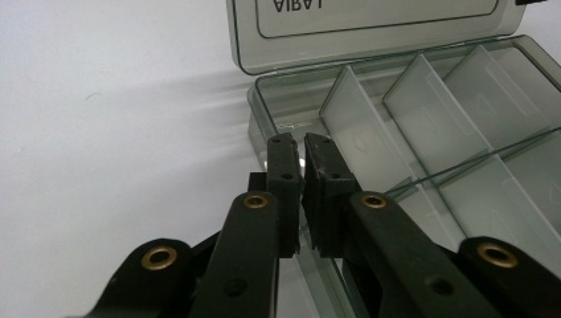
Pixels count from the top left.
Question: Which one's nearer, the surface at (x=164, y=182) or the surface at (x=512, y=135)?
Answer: the surface at (x=164, y=182)

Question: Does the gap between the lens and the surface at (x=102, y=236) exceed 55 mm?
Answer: yes

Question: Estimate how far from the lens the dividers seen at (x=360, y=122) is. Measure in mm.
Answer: about 139 mm

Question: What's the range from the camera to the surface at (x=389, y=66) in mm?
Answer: about 157 mm

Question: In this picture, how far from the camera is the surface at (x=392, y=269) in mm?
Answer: about 52 mm

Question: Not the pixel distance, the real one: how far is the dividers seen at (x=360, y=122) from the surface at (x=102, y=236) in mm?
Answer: about 127 mm

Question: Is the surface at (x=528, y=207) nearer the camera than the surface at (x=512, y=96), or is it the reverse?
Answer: the surface at (x=528, y=207)

